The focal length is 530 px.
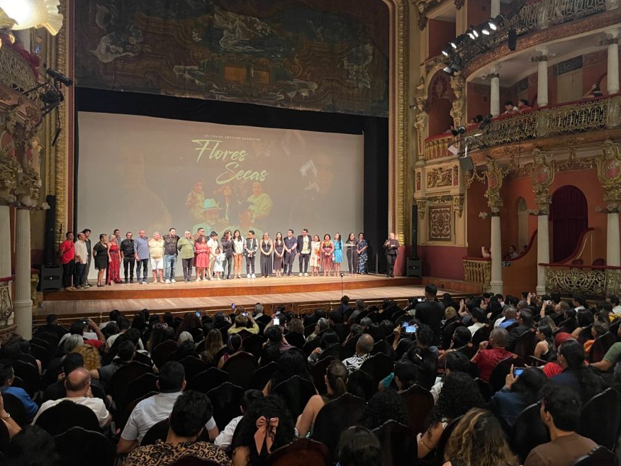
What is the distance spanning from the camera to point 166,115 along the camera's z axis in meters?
15.1

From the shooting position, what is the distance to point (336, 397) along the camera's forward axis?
11.5ft

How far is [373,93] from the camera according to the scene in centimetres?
1717

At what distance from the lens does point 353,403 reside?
332 centimetres

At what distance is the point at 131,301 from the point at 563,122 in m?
10.5

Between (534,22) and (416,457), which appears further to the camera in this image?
(534,22)

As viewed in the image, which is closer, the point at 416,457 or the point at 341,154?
the point at 416,457

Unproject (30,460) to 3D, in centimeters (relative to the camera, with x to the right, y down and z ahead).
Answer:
(-115, 94, 223)

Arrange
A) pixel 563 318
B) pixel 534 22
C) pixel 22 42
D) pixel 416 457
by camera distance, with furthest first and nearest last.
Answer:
pixel 534 22 > pixel 22 42 > pixel 563 318 > pixel 416 457

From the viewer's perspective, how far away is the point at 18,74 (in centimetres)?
804

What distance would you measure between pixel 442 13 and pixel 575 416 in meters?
16.7

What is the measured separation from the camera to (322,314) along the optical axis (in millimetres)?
7596

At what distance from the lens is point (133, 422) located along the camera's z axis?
3.26 meters

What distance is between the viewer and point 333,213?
58.3 feet

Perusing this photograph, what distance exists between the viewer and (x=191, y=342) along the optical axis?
5.10 m

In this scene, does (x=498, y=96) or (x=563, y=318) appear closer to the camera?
(x=563, y=318)

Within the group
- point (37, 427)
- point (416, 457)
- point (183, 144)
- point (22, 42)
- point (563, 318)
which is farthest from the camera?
point (183, 144)

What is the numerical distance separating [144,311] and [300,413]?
15.7 feet

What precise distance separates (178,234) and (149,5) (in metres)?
6.34

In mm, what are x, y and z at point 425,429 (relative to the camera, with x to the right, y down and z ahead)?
(781, 1330, 3594)

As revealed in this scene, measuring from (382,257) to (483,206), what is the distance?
3.75 metres

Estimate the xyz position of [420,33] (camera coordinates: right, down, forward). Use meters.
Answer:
(3.73, -6.75, 17.66)

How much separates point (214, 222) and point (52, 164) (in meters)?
4.66
